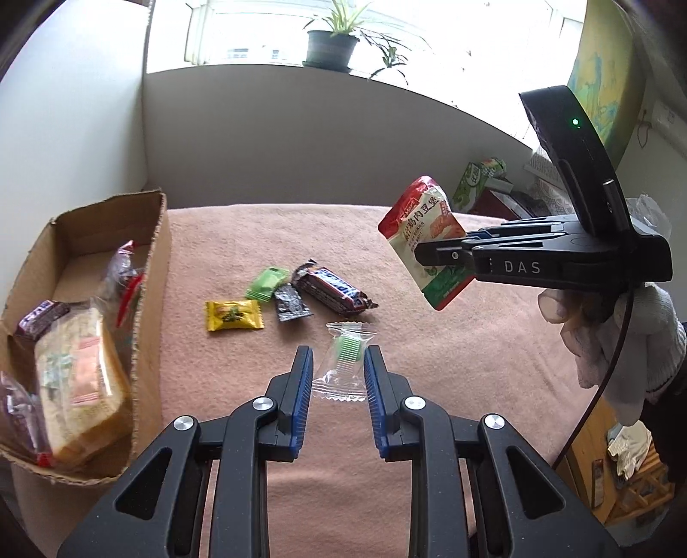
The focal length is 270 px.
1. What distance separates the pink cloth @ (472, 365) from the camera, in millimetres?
224 mm
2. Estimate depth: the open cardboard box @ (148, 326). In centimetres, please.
14.1 cm
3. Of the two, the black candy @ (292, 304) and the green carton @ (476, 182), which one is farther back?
The green carton
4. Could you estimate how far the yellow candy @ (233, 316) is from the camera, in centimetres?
20.2 cm
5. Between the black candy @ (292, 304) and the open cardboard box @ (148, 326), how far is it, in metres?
0.118 m
